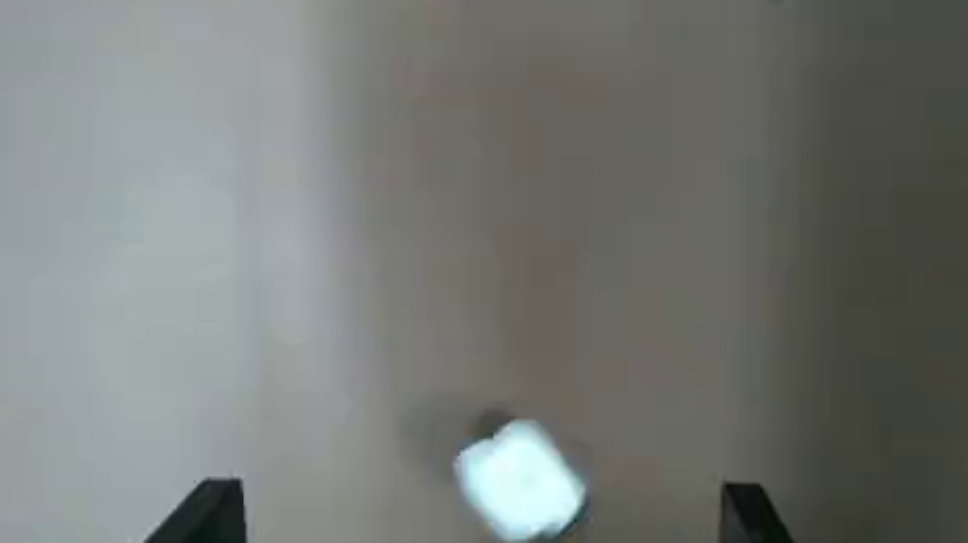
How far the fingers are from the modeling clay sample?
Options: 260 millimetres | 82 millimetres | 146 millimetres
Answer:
146 millimetres
